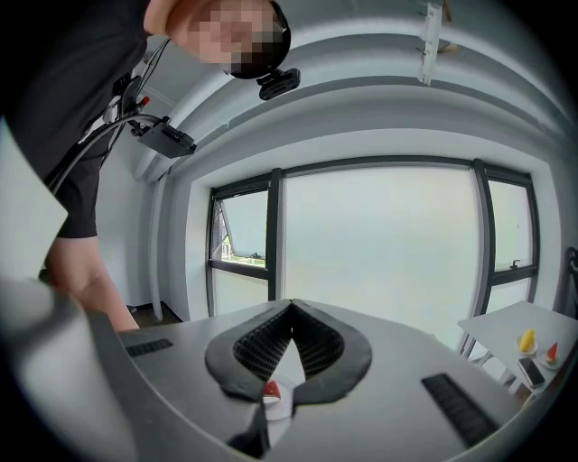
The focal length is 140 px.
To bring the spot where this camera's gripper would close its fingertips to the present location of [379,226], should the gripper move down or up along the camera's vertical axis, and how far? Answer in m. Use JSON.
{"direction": "up", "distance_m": 0.084}

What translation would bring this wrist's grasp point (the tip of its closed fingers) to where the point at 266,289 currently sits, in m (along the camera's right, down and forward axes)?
(-0.212, 0.469, 1.043)

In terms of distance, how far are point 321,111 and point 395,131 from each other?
44.4 cm

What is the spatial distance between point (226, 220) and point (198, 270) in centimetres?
65.7

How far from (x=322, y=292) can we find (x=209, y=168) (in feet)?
4.778

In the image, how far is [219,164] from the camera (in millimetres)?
1029

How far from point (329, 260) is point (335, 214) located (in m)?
0.337

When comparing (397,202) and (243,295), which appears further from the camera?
(243,295)

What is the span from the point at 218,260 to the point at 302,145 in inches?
53.76

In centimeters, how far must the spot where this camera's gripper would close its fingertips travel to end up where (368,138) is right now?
90.2

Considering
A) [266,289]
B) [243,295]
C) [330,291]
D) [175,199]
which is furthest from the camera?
[175,199]

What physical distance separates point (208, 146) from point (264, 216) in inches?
33.26

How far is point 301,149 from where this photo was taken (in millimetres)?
802

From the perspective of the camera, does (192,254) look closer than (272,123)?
No

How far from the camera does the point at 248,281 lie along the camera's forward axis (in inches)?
48.63

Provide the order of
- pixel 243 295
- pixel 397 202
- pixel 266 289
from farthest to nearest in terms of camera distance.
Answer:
pixel 243 295
pixel 266 289
pixel 397 202

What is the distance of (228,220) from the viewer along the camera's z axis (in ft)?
5.131

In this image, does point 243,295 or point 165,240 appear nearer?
point 243,295

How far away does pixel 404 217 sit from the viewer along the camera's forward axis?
76.0cm

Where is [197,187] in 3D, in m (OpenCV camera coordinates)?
(-1.020, -0.471, 1.274)

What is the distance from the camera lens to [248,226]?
142.7 centimetres

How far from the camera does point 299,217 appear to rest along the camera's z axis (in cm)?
107.2

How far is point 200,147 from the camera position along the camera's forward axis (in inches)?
40.35

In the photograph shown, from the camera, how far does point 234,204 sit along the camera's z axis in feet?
4.763

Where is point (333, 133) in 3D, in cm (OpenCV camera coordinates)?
(23.3, -54.0, 64.4)

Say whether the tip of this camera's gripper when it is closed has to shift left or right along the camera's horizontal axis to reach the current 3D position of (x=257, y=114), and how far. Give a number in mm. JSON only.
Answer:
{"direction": "left", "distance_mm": 219}

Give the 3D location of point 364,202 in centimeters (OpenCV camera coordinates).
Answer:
(50.8, -19.6, 87.7)
